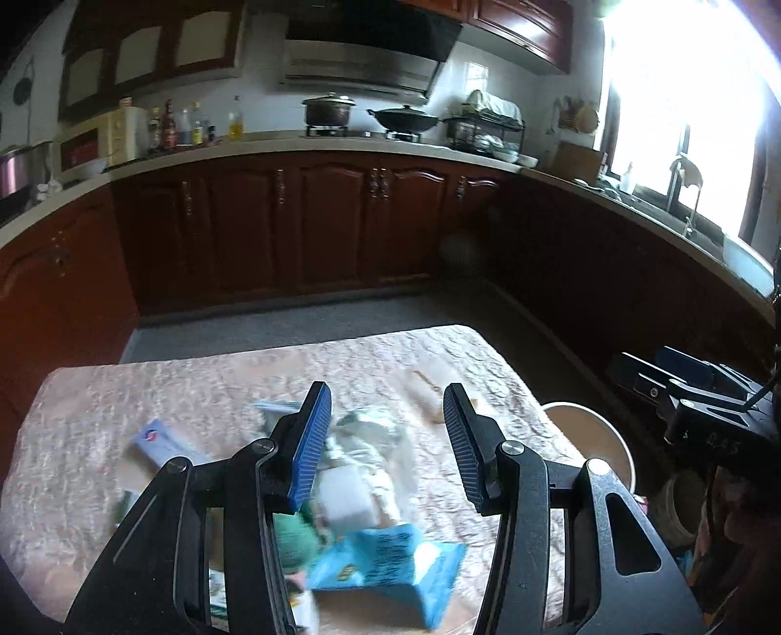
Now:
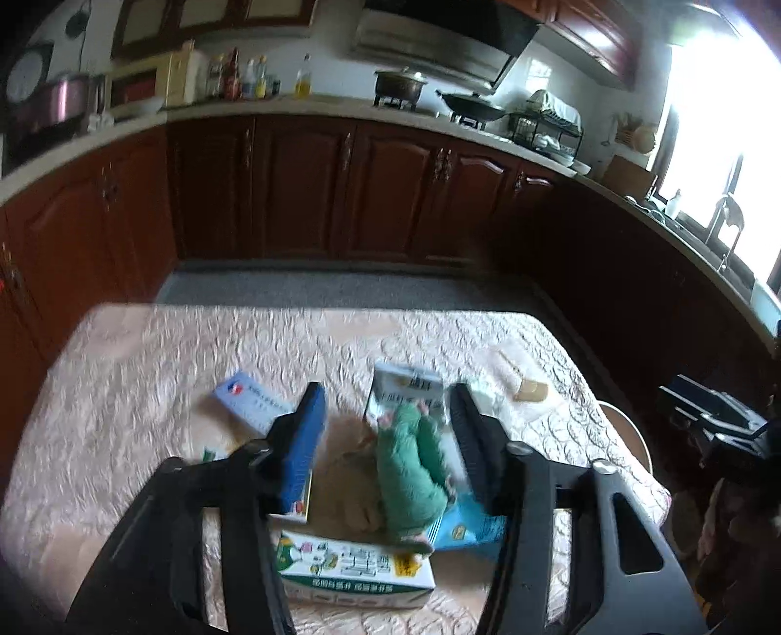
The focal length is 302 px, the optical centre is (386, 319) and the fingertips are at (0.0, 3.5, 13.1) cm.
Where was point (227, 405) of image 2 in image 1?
[144, 451]
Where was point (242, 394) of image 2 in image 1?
[155, 440]
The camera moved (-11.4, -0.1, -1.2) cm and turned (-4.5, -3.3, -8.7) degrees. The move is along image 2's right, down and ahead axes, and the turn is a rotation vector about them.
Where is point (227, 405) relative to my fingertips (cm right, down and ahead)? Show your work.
In image 1: (144, 451)
Lens distortion: too large to triangulate
Estimated depth ≈ 27.4 cm
Right of the camera ≈ -16.7 cm
Down from the camera ≈ 8.9 cm
Offset = (right, down, depth) - fingertips = (-16.7, 8.9, 27.4) - (0.0, 3.5, 13.1) = (-16.7, 5.4, 14.3) cm
Is that point where the fingertips would close? no
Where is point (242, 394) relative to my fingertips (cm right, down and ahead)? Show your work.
In image 1: (155, 440)
Lens distortion: too large to triangulate
Estimated depth ≈ 28.8 cm
Right of the camera ≈ -15.4 cm
Down from the camera ≈ 7.9 cm
Offset = (right, down, depth) - fingertips = (-15.4, 7.9, 28.8) - (0.0, 3.5, 13.1) = (-15.4, 4.4, 15.7) cm
Is that point where the fingertips would close? no
